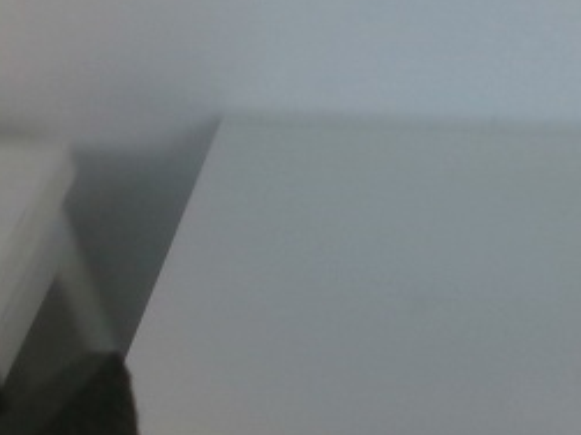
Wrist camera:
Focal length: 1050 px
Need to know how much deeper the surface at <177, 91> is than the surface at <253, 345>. roughly 5.5 in
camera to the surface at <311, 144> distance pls roughly 26.5 in
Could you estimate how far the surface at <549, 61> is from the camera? roughly 24.3 in
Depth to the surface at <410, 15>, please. roughly 24.2 in
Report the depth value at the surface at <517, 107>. roughly 25.4 in
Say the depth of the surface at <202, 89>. roughly 27.1 in
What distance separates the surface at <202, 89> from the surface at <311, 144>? roughly 3.2 in
